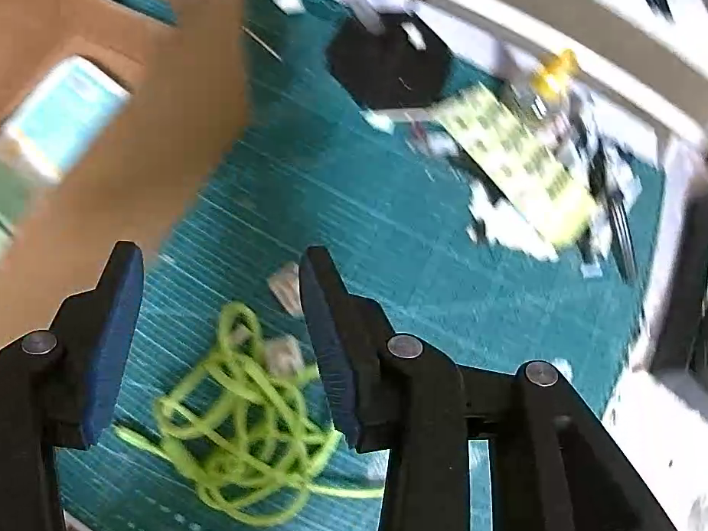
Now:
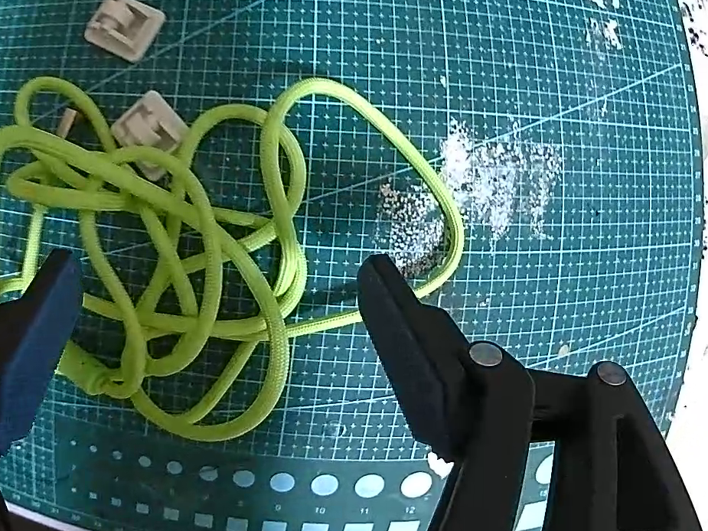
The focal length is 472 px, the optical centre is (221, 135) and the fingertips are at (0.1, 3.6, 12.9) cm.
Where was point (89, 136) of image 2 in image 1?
[252, 349]
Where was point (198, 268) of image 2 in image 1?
[281, 440]
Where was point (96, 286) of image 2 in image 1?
[226, 433]
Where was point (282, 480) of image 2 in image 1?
out of view
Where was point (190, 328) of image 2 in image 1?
[268, 470]
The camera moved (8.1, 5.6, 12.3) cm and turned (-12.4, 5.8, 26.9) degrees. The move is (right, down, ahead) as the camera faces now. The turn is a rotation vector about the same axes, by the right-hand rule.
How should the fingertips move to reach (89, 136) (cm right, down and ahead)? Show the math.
In image 1: (252, 349)
Lens distortion: too large to triangulate
Estimated depth ≈ 17.7 cm
Right of the camera ≈ -5.1 cm
Down from the camera ≈ 0.0 cm
Offset = (right, down, depth) - fingertips = (-5.1, 0.0, 17.7) - (0.1, 3.6, 12.9) = (-5.2, -3.6, 4.8) cm
If I closed now, would that point be between the fingertips? no
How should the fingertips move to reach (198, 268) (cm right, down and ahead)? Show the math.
In image 1: (281, 440)
Lens distortion: too large to triangulate
Estimated depth ≈ 15.4 cm
Right of the camera ≈ -0.8 cm
Down from the camera ≈ 4.5 cm
Offset = (right, down, depth) - fingertips = (-0.8, 4.5, 15.4) - (0.1, 3.6, 12.9) = (-0.9, 0.9, 2.5) cm
If I closed now, would that point be between the fingertips? no
